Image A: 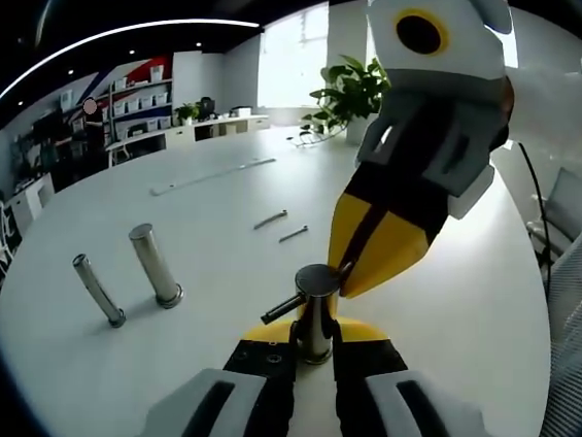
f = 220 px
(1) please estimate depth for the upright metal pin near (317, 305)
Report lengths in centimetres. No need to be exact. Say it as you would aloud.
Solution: Nine centimetres.
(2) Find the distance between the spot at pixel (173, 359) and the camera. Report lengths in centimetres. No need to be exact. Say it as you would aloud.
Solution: Eleven centimetres.
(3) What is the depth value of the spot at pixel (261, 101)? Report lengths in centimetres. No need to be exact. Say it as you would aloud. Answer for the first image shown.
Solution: Three hundred eighty-three centimetres.
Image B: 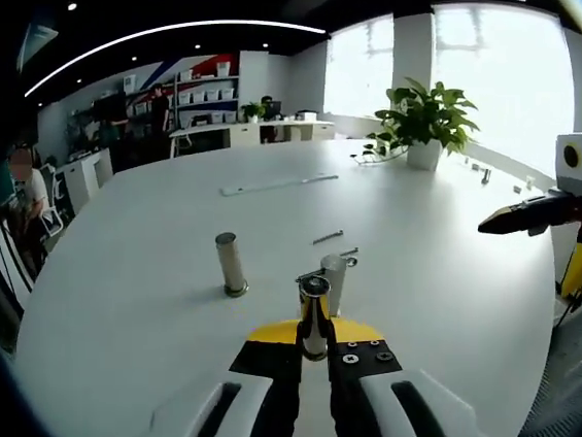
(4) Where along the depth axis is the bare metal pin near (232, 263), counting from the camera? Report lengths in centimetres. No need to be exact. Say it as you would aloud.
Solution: Nineteen centimetres.
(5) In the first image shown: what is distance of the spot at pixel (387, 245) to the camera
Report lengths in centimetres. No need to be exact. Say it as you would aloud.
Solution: Nine centimetres.
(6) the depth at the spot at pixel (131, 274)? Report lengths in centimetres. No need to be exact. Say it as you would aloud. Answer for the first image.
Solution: Seventeen centimetres.
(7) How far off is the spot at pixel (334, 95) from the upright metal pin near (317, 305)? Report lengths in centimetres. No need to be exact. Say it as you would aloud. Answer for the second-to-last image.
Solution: Seventy-four centimetres.
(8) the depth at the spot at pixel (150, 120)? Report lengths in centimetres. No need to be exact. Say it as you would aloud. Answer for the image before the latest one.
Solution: Three hundred seventy-three centimetres.
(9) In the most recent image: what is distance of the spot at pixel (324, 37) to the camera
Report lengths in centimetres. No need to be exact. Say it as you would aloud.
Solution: Three hundred thirty-four centimetres.
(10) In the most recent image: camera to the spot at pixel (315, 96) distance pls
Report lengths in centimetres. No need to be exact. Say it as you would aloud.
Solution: Four hundred nine centimetres.
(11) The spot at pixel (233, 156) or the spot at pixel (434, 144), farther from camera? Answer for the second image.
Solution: The spot at pixel (233, 156).
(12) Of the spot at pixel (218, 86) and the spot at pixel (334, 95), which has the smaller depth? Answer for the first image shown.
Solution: The spot at pixel (334, 95).
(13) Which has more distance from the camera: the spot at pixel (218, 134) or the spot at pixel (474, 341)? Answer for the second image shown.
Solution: The spot at pixel (218, 134).
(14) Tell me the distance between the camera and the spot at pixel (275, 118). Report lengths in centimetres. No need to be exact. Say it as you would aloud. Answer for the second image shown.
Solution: Three hundred forty-eight centimetres.
